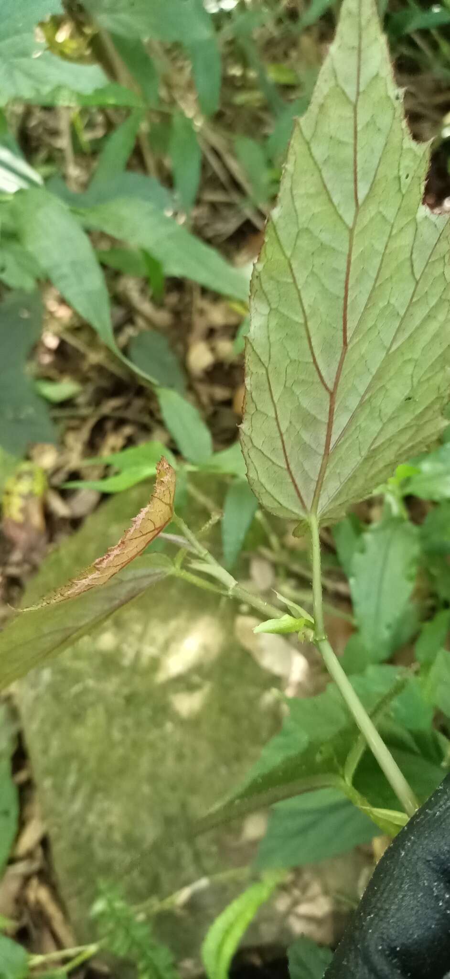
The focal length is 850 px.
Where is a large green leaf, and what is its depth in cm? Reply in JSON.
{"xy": [316, 743], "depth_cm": 22.8}
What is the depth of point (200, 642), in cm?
50.3
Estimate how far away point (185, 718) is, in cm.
48.5
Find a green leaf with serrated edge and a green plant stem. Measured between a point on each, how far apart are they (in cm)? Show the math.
Green leaf with serrated edge: at (166, 243), depth ≈ 38.1 cm
Green plant stem: at (348, 687), depth ≈ 20.1 cm
Gap in the image plane ≈ 16.7 cm
Depth gap = 38.1 - 20.1 = 18.0 cm
Straight-line distance = √(gap in the image plane² + depth gap²) = √(16.7² + 18.0²) = 24.6 cm
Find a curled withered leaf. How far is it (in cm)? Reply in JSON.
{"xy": [126, 541], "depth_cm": 16.6}
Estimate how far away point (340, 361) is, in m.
0.171
